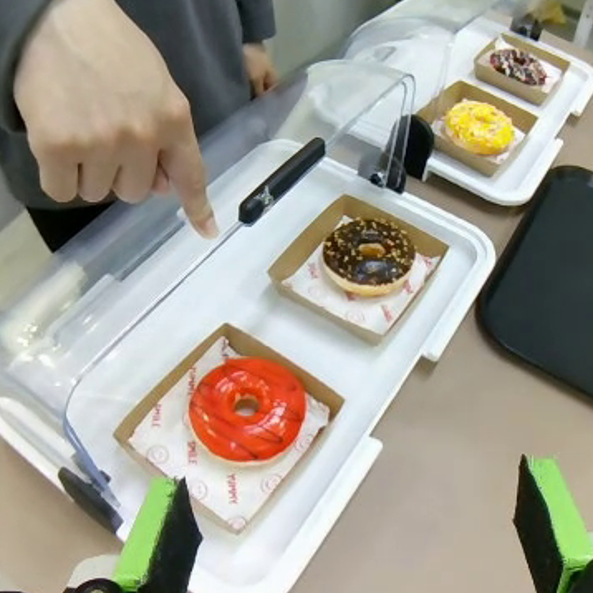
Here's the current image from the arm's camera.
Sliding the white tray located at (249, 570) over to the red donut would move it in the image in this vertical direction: up.
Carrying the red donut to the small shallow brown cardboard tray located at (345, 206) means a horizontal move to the right in the frame.
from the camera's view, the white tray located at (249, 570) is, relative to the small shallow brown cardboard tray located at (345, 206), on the left.
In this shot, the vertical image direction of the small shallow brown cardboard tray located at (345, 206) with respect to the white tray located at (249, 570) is up.
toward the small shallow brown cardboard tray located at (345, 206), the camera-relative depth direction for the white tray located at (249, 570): farther
